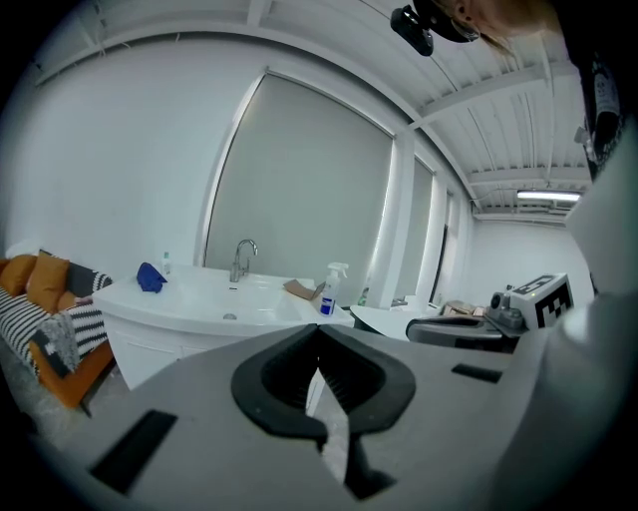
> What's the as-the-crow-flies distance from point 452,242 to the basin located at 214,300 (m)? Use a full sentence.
The distance from point 452,242 to the basin located at 214,300 is 3.518 m.
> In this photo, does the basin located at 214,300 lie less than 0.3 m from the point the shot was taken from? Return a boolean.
False
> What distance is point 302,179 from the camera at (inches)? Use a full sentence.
Measured from the camera, point 302,179 is 44.1 in away.
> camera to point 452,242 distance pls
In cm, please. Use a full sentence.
The camera is separated from point 452,242 by 229.8 cm.
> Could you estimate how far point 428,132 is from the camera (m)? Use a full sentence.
Looking through the camera, point 428,132 is about 1.331 m away.
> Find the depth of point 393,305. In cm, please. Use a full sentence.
The range from the camera to point 393,305 is 187.7 cm.
